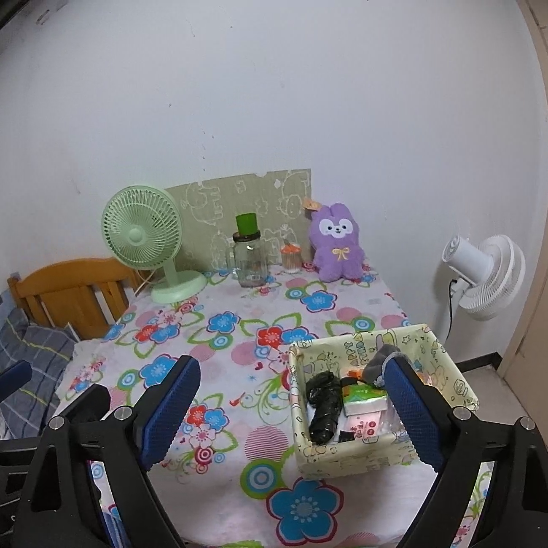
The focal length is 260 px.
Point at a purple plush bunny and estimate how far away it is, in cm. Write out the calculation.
Location: (334, 231)
Opposite edges: (314, 246), (358, 239)
Size in pixels = √((358 − 314)² + (246 − 239)²) = 45 px
Physical size ≈ 12.1 cm
Depth = focal length × physical size ÷ size in pixels = 260 × 12.1 ÷ 45 = 69.9 cm
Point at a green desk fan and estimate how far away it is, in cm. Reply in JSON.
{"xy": [140, 219], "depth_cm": 49.0}
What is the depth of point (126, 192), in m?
0.46
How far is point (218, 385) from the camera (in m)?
0.39
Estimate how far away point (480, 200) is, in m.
0.71
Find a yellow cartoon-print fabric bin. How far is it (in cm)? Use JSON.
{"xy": [344, 353], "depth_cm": 33.0}
